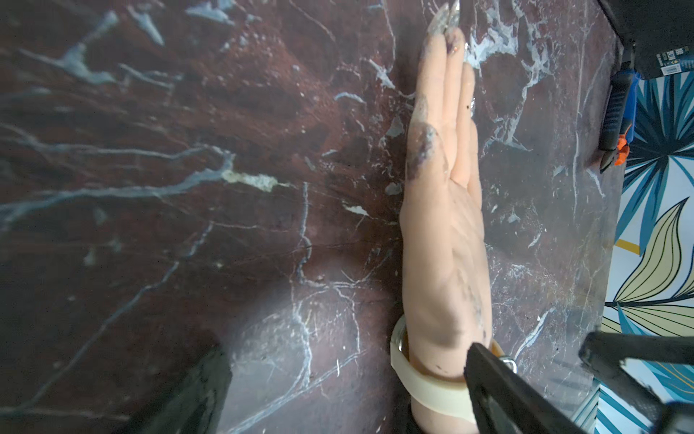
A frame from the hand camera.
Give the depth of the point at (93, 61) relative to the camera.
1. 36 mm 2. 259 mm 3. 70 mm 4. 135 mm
3. 70 mm
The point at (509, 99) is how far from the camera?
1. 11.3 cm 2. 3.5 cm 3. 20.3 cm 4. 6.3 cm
3. 20.3 cm
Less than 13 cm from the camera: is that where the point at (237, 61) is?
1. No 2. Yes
2. Yes
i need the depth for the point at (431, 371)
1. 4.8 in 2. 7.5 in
1. 4.8 in
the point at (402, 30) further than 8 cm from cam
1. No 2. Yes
2. Yes
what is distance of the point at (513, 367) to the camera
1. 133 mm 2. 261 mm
2. 261 mm
